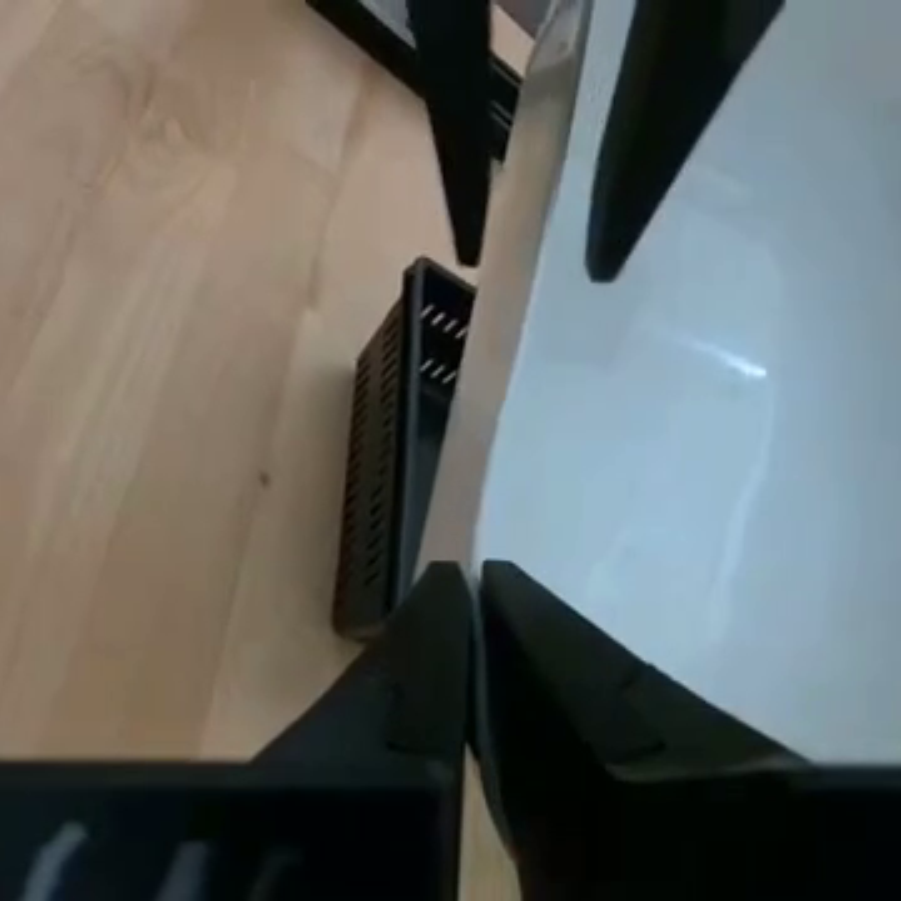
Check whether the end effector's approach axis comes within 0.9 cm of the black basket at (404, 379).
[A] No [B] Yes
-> [A] No
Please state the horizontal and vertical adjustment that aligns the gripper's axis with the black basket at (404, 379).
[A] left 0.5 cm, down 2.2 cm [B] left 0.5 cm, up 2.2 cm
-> [A] left 0.5 cm, down 2.2 cm
